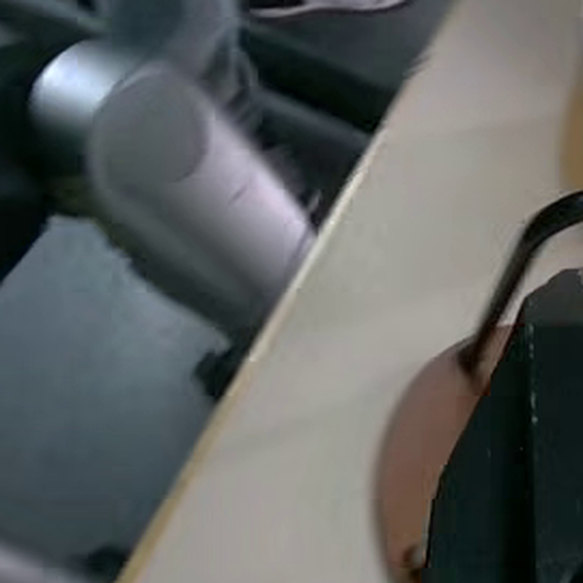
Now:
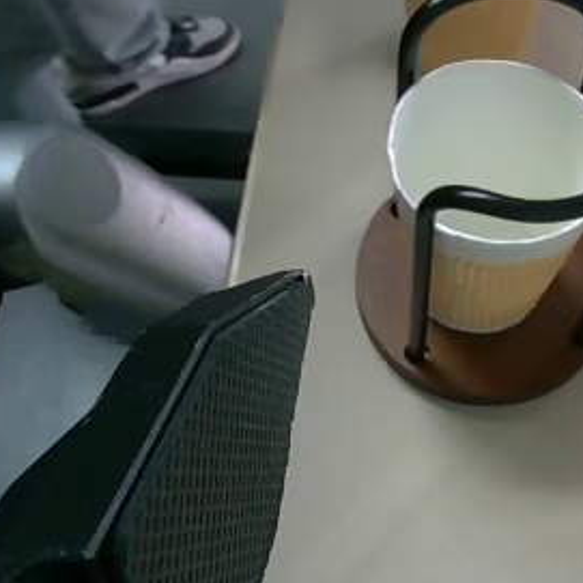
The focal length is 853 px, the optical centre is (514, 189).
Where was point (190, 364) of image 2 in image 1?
on the gripper
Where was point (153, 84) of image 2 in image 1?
[319, 5]
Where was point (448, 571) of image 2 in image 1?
out of view
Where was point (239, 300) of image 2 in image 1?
on the gripper
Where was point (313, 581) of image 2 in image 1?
out of view
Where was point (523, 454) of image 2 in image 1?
out of view
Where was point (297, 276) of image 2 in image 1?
on the gripper
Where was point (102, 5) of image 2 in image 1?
out of view
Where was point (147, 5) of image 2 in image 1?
out of view
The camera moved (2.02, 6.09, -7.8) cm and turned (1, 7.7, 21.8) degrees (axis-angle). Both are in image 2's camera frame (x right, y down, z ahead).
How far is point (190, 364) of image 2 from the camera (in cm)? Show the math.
Same point in image 1: it moves with the camera, so can't triangulate
Estimated depth ≈ 7.4 cm
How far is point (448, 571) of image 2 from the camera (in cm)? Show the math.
Same point in image 1: out of view, so can't triangulate
Estimated depth ≈ 29.3 cm
